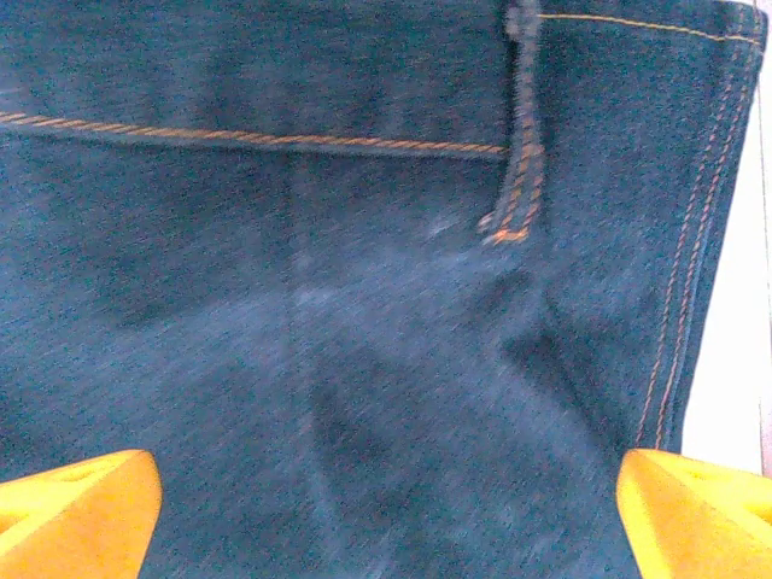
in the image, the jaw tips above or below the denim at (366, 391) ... below
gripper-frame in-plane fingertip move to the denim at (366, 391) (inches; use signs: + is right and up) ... [-0.3, -1.5]
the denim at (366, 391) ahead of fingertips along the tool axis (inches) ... 3.0
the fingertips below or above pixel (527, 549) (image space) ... above
